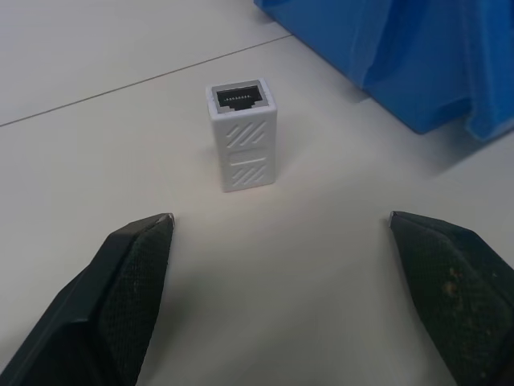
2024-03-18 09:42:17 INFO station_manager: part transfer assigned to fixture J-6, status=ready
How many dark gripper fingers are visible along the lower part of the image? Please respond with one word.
Two
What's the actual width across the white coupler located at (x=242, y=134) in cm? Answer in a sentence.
I'd estimate 1.9 cm.
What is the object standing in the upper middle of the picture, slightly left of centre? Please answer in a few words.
A white Ethernet coupler
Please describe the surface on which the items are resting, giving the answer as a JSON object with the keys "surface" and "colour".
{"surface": "smooth, flat tabletop", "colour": "white"}
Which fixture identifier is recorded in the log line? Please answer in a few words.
Fixture J-6
